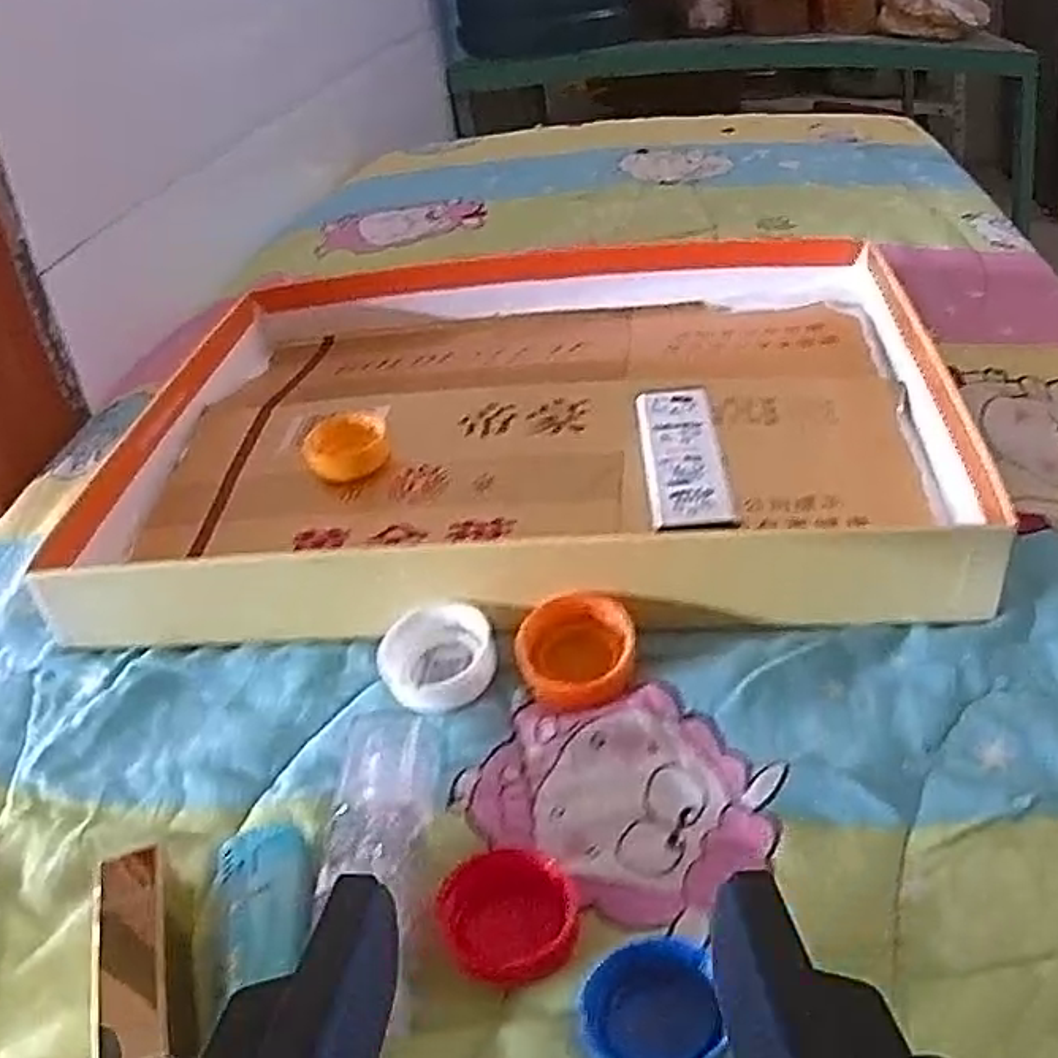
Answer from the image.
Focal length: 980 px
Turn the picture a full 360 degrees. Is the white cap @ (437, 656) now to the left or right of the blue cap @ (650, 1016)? Left
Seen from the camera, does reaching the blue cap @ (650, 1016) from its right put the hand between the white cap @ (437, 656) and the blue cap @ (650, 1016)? No
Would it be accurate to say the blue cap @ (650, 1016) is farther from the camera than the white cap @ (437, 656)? No
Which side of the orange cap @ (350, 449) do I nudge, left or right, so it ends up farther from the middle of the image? Right
